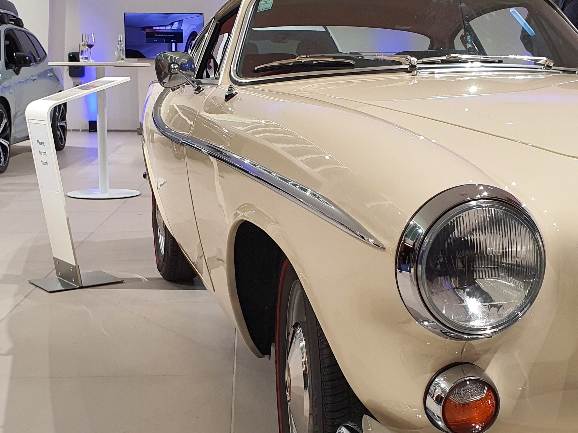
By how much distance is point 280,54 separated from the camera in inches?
95.8

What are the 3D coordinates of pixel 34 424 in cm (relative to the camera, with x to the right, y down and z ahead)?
(-74, 60, 224)

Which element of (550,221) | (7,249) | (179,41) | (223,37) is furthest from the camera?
(179,41)

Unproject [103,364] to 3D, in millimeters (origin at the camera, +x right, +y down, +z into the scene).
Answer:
(-651, 518, 2693)

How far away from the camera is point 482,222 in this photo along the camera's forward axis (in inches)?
44.9

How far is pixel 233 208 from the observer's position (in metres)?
1.88

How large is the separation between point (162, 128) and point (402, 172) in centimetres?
183

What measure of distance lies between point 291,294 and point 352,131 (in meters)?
0.41

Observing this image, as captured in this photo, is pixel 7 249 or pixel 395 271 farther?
pixel 7 249

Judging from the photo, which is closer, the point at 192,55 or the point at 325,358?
the point at 325,358

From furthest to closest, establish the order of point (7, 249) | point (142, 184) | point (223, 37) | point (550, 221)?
point (142, 184) > point (7, 249) > point (223, 37) > point (550, 221)

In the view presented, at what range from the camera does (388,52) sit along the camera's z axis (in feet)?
8.00

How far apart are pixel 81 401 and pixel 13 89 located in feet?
21.0

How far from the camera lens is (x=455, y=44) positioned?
2.50 m

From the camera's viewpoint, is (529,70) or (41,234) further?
(41,234)

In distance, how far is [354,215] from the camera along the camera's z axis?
4.14 feet

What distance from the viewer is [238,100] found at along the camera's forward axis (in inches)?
84.1

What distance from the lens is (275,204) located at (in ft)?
5.19

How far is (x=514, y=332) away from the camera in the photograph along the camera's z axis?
114 cm

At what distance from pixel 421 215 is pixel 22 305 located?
267 cm

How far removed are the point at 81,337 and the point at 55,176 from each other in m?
0.86

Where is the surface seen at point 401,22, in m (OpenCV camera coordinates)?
(0.39, -0.67, 2.60)

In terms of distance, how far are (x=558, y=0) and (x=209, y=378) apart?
292cm
